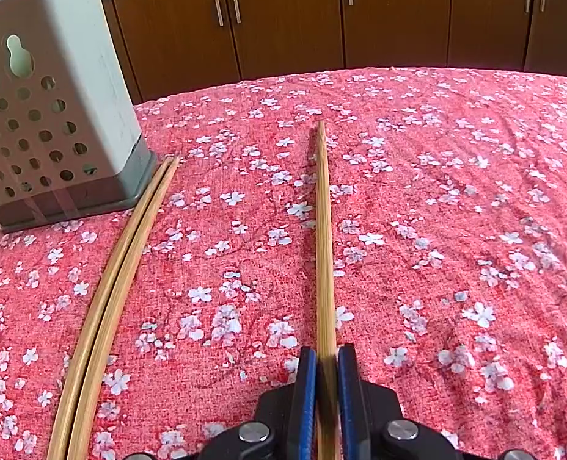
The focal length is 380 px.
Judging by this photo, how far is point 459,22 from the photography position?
115.5cm

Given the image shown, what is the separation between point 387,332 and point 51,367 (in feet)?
0.480

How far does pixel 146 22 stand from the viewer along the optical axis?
108.1 cm

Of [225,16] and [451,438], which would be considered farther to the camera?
[225,16]

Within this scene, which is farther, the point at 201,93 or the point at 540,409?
the point at 201,93

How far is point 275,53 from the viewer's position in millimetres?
1227

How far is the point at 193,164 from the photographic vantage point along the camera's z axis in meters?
0.231

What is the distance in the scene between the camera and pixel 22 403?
0.412 feet

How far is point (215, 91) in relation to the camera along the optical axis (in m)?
0.309

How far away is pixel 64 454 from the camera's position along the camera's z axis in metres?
0.108

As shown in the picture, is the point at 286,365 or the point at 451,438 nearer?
the point at 451,438

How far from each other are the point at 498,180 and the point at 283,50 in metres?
1.207

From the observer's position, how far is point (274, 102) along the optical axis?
10.91 inches

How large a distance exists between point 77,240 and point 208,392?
0.130 meters

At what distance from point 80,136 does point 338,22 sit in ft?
4.025

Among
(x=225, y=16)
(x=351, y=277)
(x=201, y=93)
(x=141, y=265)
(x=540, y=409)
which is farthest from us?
(x=225, y=16)

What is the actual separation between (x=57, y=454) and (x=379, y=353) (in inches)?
5.15

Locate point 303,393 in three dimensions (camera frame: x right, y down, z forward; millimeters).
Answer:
(4, 41, 89)

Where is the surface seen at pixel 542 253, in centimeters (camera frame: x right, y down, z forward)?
(11.8, 0.8, 14.3)

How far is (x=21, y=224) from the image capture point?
216 mm

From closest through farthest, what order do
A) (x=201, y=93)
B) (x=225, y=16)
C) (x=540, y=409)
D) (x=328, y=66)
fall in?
(x=540, y=409), (x=201, y=93), (x=225, y=16), (x=328, y=66)

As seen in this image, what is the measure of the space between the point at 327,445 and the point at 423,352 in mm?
47

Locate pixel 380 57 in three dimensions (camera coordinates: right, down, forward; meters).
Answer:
(0.339, -0.649, 1.261)
